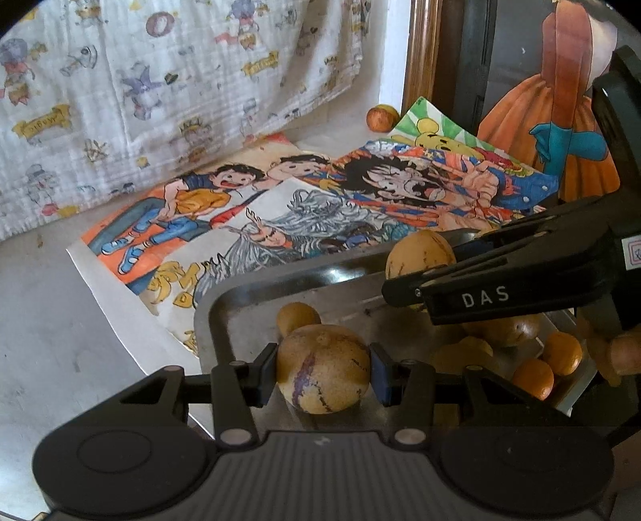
Q1. Camera distance of the point at (361, 311), in mm? Reply in plain English.
A1. 222 mm from the camera.

Q2. The point at (524, 128) and the point at (69, 245): which one is nearer to the camera? Reply in plain English.
A2. Should be the point at (69, 245).

Q3. Report the depth value at the point at (318, 54). Answer in mm. Reply in plain English.
A3. The camera is 429 mm from the point at (318, 54).

Q4. Between the point at (150, 331) and the point at (361, 311), what's the distance, in mm? Reply in plain English.
A4. approx 165 mm

